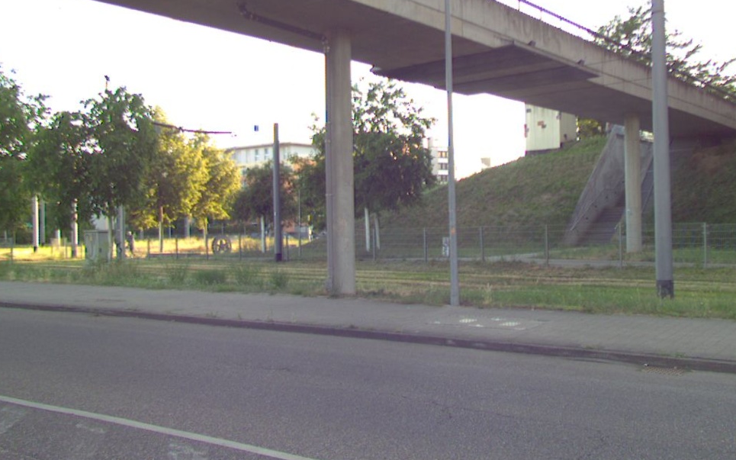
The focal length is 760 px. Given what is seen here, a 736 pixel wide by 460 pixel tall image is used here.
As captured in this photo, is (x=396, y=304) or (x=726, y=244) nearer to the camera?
(x=396, y=304)

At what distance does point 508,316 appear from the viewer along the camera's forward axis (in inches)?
506

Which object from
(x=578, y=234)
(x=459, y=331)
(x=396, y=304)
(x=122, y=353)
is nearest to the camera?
(x=122, y=353)

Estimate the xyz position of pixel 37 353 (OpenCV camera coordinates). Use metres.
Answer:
(-4.27, 1.55, 9.80)

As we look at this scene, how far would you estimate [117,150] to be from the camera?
22874 millimetres

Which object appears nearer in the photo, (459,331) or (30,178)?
(459,331)

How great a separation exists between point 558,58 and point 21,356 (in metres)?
16.2

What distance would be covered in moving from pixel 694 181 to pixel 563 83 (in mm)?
15826

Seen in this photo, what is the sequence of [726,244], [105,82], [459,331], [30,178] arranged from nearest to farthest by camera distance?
[459,331], [30,178], [105,82], [726,244]

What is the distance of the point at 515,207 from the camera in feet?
137

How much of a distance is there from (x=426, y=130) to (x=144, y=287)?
60.2ft

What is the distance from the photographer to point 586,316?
41.2ft

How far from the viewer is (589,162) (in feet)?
140

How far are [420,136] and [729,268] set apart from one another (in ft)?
50.1

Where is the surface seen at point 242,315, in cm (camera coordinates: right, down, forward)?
(-227, 150, 1375)

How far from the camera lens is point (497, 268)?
27247 millimetres

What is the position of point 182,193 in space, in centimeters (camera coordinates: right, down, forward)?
(-1329, -257, 5428)

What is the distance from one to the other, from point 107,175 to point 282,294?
879cm

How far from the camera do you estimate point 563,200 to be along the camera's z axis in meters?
40.9

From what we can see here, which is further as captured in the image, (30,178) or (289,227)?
(289,227)

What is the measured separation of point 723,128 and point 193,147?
39.2 meters

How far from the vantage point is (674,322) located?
1160 cm

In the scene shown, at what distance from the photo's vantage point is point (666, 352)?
9157 millimetres
